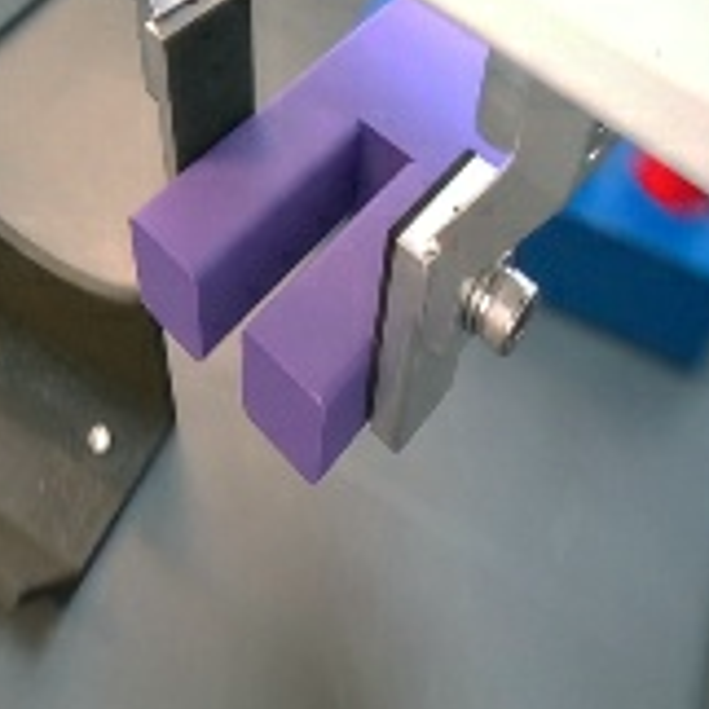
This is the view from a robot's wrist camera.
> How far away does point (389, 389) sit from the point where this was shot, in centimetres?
12.3 centimeters
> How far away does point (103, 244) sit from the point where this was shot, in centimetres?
39.5 centimeters
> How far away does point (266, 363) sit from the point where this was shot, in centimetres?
12.3 centimeters
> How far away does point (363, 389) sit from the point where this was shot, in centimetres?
12.7 centimeters
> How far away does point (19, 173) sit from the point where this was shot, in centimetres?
42.0 centimeters
